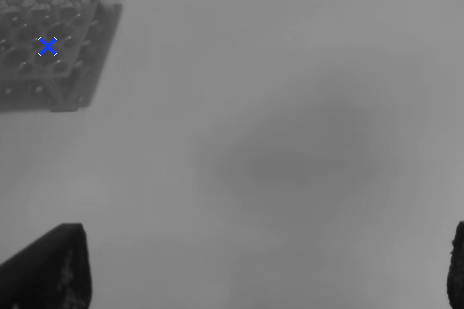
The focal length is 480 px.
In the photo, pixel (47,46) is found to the left of the gripper.
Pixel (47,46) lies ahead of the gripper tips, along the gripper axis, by 40 centimetres.
